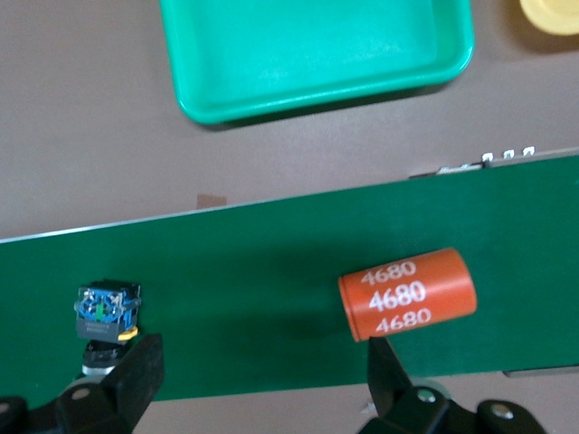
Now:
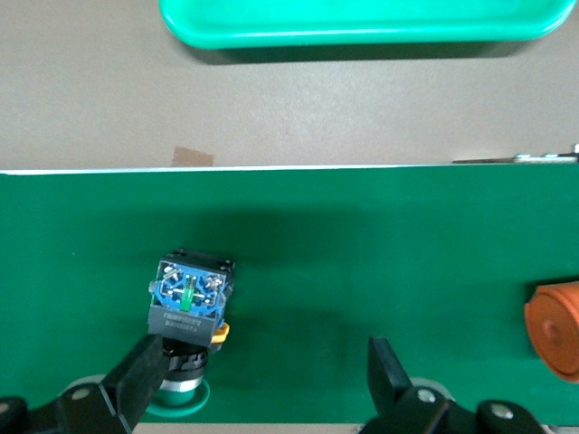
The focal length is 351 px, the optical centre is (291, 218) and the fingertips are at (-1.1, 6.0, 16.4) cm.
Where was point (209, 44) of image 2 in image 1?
[212, 120]
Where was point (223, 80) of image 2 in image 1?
[226, 142]
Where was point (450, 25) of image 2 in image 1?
[384, 81]
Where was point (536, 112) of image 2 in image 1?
[464, 131]
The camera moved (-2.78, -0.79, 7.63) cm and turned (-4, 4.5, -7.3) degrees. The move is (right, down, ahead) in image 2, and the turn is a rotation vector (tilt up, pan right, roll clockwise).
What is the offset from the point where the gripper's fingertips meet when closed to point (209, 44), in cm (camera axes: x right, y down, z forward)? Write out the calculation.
Same point in image 1: (212, 120)
Lens distortion: small
With the camera's turn undone = (212, 120) rotated by (4, -4.5, 7.3) degrees = (196, 79)
Disparity in y = 79 - 44 = 35 px
Pixels from centre = 79 - 218 = -139 px
Depth = (focal length * move down - pixels from centre * move ahead) / disparity = (351 * (-0.79) - (-139) * 7.63) / 35 = (-277.29 - (-1060.57)) / 35 = 783.28 / 35 = 22.4 cm
Right of the camera = (x - centre x) * depth / focal length = (209 - 291) * 22.4 / 351 = -5.2 cm
Down from the camera = (y - centre y) * depth / focal length = (44 - 218) * 22.4 / 351 = -11.1 cm
Offset = (right, down, depth) - fingertips = (-5.2, -11.1, 22.4) - (-1.1, 6.0, 16.4) = (-4.1, -17.1, 6.0) cm
Between the fingers? no
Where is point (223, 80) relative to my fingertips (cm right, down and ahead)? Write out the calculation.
Same point in image 1: (226, 142)
Lens distortion: small
With the camera's turn undone = (226, 142) rotated by (4, -4.5, 7.3) degrees = (208, 105)
Disparity in y = 105 - 80 = 25 px
Pixels from centre = 105 - 218 = -113 px
Depth = (focal length * move down - pixels from centre * move ahead) / disparity = (351 * (-0.79) - (-113) * 7.63) / 25 = (-277.29 - (-862.19)) / 25 = 584.9 / 25 = 23.4 cm
Right of the camera = (x - centre x) * depth / focal length = (223 - 291) * 23.4 / 351 = -4.5 cm
Down from the camera = (y - centre y) * depth / focal length = (80 - 218) * 23.4 / 351 = -9.2 cm
Offset = (right, down, depth) - fingertips = (-4.5, -9.2, 23.4) - (-1.1, 6.0, 16.4) = (-3.4, -15.2, 7.0) cm
Between the fingers? no
